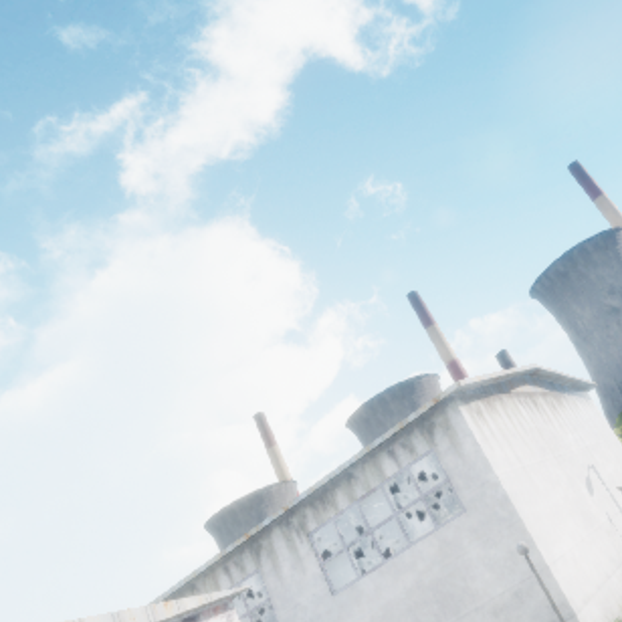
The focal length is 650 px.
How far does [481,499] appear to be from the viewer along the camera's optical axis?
62.1 feet

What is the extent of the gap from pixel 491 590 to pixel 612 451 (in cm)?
1412

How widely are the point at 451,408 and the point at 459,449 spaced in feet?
3.96

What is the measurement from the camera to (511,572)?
716 inches

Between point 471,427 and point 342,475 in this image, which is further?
point 342,475

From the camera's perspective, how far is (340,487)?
2202cm

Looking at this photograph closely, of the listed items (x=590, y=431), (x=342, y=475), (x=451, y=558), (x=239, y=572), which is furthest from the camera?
(x=590, y=431)

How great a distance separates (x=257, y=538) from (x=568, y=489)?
11.0m

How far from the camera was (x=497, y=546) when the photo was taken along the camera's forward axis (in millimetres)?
18502

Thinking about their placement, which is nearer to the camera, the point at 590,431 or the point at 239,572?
the point at 239,572

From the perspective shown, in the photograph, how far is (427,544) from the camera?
783 inches

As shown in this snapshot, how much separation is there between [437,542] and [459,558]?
811 mm

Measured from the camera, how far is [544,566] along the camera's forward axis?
17.6 metres

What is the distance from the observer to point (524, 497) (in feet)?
62.6

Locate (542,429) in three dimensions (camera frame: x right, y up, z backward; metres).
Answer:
(8.99, -4.40, -23.96)

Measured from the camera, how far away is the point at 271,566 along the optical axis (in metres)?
23.4

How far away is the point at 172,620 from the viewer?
10634 millimetres

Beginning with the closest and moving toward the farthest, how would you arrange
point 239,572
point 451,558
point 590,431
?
point 451,558 → point 239,572 → point 590,431

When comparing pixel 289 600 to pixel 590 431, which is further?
pixel 590 431

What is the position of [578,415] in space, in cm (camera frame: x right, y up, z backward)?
(1256, -471, -2875)

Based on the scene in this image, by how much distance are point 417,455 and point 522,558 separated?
166 inches

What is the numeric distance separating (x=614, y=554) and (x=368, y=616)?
8.61 meters

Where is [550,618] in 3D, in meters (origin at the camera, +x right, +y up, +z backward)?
(6.62, -8.20, -17.42)
